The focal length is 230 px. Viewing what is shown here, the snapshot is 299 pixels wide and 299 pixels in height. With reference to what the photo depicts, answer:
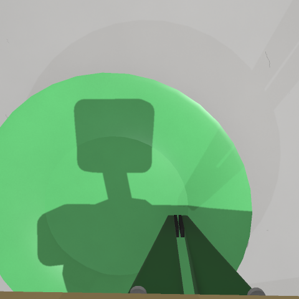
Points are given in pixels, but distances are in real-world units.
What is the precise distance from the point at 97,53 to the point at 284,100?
4.85 inches

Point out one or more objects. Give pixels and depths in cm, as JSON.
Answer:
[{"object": "plate", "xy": [106, 184], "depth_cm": 15.4}]

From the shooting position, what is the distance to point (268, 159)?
148 millimetres

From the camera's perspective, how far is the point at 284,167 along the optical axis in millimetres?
148

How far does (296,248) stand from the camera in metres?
0.154

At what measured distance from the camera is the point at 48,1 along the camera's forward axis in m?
0.145

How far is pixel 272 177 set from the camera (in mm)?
149

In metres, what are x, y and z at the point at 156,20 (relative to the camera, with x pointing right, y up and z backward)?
(0.004, 0.080, -0.142)

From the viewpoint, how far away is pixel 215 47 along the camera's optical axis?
0.141 metres

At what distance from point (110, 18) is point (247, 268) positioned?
19.1cm

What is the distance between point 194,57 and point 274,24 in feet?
0.170

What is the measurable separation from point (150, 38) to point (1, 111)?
0.110 metres

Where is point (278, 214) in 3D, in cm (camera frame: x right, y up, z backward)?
(8.8, -4.4, -15.2)

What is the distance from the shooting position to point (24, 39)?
0.150 m

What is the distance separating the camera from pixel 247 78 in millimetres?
142
